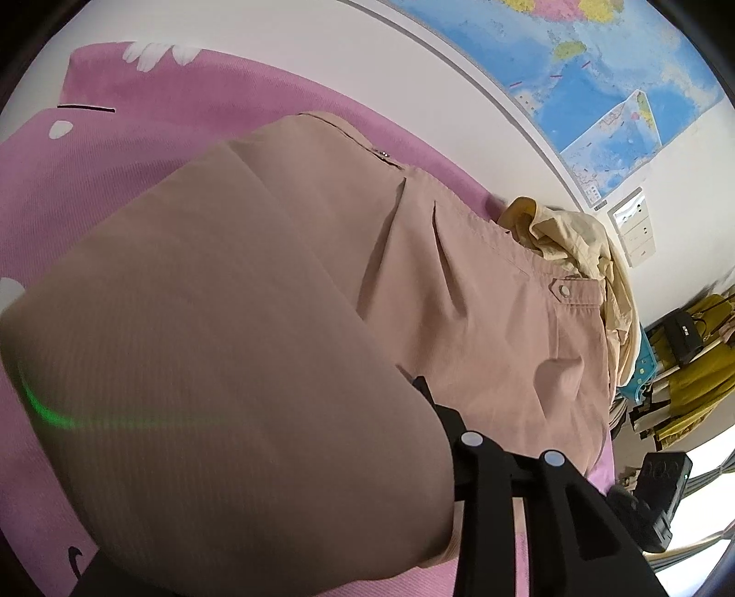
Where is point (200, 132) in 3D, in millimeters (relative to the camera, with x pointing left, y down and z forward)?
(127, -137, 150)

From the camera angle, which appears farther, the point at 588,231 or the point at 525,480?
the point at 588,231

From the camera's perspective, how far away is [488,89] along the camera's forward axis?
0.637 feet

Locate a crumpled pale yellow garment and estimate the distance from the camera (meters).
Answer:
(579,239), 0.264 meters

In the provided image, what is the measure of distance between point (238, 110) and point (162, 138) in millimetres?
87

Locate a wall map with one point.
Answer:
(611,78)

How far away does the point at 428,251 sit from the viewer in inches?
6.00

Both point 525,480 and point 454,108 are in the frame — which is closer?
point 525,480

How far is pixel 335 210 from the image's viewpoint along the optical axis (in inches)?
5.22

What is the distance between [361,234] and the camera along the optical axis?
0.139 m

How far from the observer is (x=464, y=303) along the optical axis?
5.98 inches

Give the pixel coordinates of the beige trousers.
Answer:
[285, 322]

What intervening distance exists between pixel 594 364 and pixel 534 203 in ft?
0.666

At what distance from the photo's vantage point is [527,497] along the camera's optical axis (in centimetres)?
6.5

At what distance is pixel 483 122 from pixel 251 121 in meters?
0.231

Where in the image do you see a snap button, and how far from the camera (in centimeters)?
(564, 290), 26.6 centimeters

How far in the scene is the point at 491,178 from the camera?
0.293 m

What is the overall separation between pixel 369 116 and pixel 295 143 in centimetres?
14.3

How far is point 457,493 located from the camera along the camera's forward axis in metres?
0.065

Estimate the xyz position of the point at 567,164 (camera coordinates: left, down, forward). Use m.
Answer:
(-0.256, -0.195, 0.259)

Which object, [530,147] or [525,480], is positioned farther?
[530,147]
